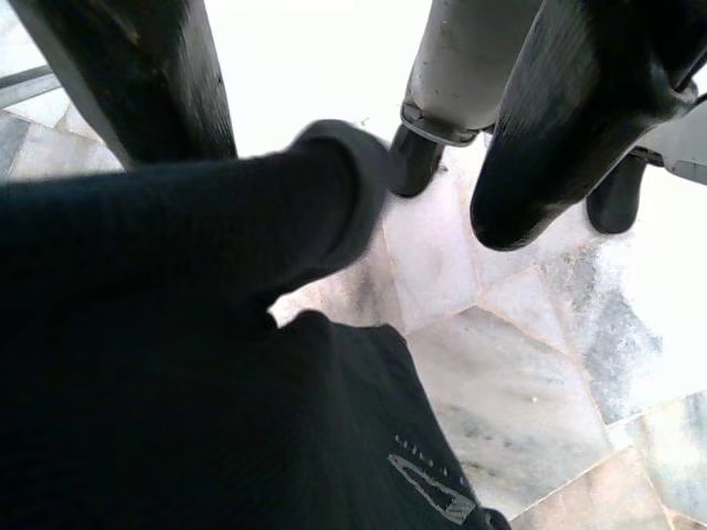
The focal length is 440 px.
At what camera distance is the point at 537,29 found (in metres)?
0.07

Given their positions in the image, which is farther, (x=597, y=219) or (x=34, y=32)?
(x=597, y=219)

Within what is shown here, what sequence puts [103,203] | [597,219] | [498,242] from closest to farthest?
[103,203] < [498,242] < [597,219]

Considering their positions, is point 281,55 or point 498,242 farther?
point 281,55

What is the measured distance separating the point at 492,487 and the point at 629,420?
0.22 metres

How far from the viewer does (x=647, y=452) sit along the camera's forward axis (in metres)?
0.63

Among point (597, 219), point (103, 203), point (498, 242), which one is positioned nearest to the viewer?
point (103, 203)

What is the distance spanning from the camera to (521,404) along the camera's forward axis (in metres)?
0.63

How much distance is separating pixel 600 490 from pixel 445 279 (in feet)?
1.24

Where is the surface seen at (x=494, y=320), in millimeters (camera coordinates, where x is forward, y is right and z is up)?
(625, 197, -71)

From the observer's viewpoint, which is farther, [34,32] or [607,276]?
[607,276]

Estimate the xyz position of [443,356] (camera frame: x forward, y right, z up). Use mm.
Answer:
(626, 125, -122)

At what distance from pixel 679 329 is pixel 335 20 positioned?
0.66 metres

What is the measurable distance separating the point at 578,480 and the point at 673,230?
383mm

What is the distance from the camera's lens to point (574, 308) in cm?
62.5

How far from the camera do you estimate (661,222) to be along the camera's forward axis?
0.62 meters

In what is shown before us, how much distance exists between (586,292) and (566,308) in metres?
0.04

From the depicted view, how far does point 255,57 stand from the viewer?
631mm

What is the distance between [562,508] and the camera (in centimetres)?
63.0

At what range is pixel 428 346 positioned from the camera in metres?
0.63

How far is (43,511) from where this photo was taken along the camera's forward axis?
0.05 metres

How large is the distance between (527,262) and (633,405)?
0.26m

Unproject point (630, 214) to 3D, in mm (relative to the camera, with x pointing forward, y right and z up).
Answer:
(619, 387, 78)
